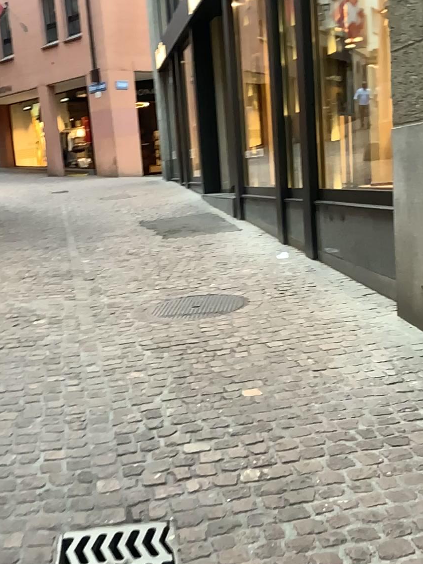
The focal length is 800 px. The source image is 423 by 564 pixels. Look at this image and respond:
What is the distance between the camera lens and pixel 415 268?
14.7 feet

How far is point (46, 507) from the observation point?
2792 millimetres

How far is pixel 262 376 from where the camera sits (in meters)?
3.94

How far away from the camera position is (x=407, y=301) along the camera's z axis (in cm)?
466

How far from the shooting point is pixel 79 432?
344 centimetres

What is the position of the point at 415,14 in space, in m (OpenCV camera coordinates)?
(1.06, -1.39, 4.27)

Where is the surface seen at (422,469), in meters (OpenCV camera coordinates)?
(0.74, 0.66, 2.81)

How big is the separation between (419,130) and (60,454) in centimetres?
260

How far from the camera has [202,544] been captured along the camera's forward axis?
2.48 metres

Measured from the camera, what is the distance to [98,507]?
2.79 meters

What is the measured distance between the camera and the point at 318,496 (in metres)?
2.70

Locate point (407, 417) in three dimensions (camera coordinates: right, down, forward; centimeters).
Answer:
(80, 56, 328)

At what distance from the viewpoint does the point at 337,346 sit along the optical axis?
14.1 feet
